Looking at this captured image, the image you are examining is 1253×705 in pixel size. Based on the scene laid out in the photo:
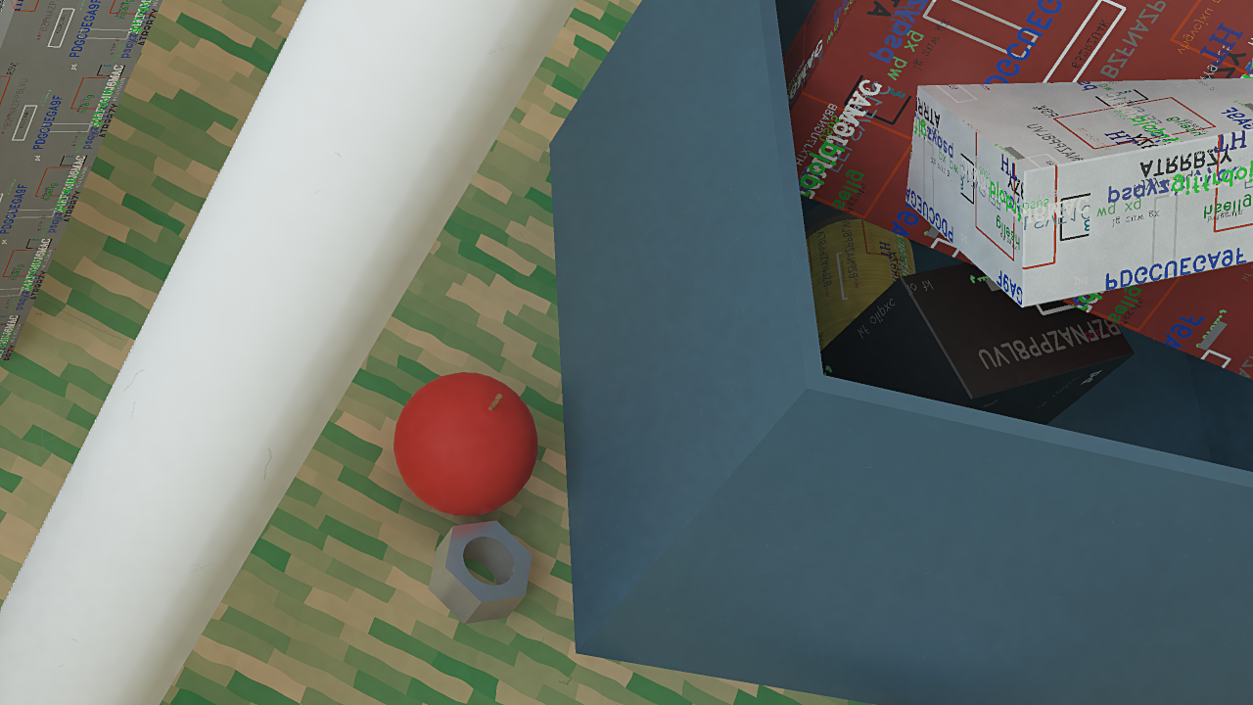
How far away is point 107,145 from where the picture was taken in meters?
1.139

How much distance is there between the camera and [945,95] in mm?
1047

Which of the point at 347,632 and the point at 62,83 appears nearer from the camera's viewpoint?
the point at 62,83

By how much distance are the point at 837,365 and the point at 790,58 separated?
5.66 inches

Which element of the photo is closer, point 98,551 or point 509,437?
point 98,551

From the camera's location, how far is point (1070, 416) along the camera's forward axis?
1.314 metres

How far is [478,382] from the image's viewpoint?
107.9 cm

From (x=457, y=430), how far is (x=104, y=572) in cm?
38.6

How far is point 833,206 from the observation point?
110.5 centimetres

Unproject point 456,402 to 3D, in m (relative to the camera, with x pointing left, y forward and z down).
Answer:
(0.075, 1.067, 0.022)

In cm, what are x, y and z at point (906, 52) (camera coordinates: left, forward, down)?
(-12.1, 104.8, -12.9)

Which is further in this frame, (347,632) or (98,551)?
(347,632)

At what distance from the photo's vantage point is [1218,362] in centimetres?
114.5

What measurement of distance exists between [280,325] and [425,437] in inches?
17.77

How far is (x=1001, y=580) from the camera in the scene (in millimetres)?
1059

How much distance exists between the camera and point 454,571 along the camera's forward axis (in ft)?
3.483

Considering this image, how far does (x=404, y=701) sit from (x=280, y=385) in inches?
16.96

